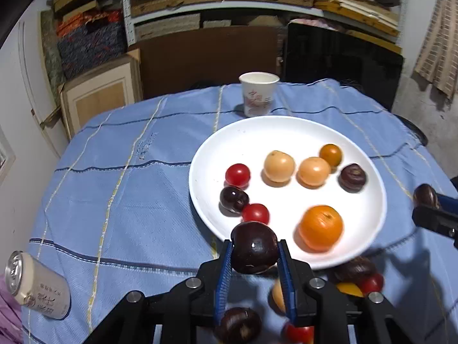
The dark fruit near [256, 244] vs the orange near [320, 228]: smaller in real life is the dark fruit.
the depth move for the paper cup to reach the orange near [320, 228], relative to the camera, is closer
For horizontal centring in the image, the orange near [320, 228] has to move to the left.
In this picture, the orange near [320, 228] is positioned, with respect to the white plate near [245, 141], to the right.
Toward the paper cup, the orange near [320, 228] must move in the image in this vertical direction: up.
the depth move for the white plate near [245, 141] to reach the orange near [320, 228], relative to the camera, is closer
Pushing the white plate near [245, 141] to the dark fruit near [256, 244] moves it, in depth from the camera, closer
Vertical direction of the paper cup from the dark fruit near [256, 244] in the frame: up
